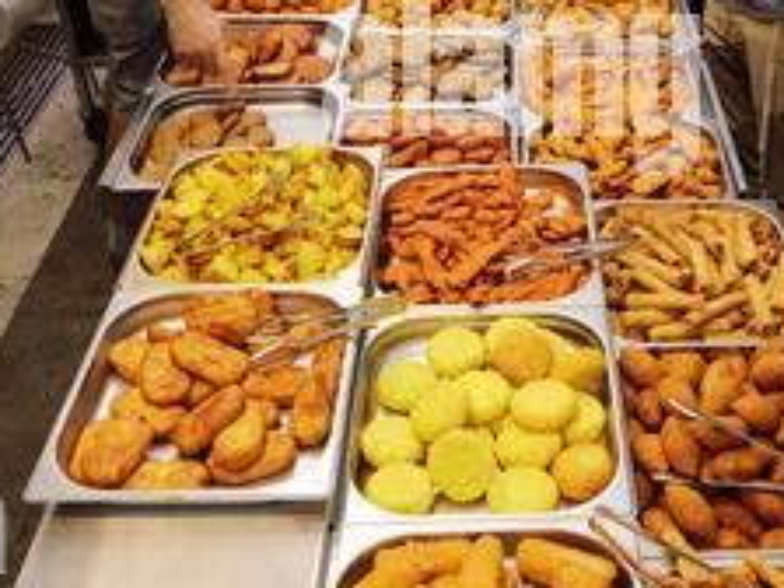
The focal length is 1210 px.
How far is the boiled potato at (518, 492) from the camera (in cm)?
177.4
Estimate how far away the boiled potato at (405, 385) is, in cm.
195.5
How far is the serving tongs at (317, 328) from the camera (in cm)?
206.8
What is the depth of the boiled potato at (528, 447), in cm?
184.2
